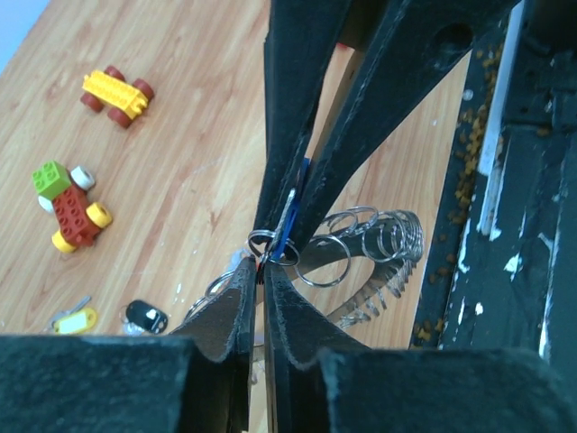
[INFO] farther from viewpoint the spot at pixel x=189, y=161 vs the spot at pixel x=508, y=261: the spot at pixel x=189, y=161
[INFO] farther from viewpoint the spot at pixel x=246, y=314 vs the spot at pixel x=57, y=314: the spot at pixel x=57, y=314
[INFO] farther from viewpoint the spot at pixel x=563, y=116 vs the spot at pixel x=139, y=146: the spot at pixel x=139, y=146
[INFO] viewer distance to the spot at pixel x=215, y=228: 386 millimetres
